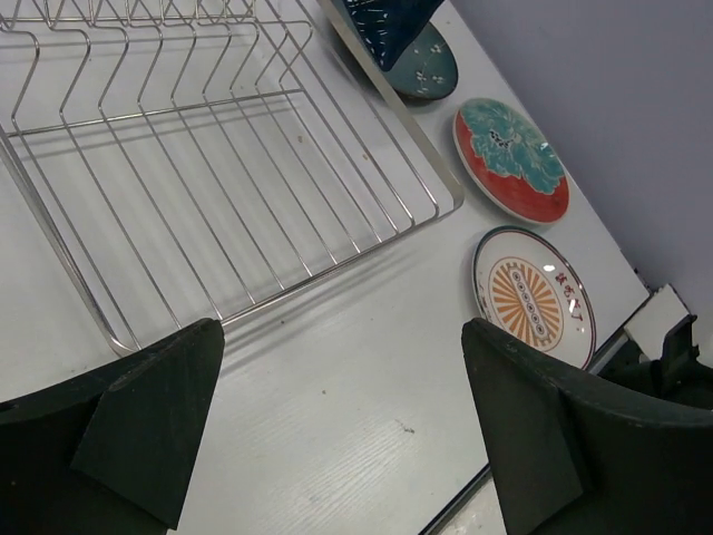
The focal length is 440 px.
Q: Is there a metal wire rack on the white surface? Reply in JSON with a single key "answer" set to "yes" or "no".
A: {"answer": "yes"}
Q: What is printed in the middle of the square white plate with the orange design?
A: The plate is round, with an orange radiating pattern.
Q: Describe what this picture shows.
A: A metal wire rack sits on a white tabletop beside several decorated plates, with two dark gripper fingers reaching in from the bottom of the view.
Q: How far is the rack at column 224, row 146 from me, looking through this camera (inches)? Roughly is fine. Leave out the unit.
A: 17
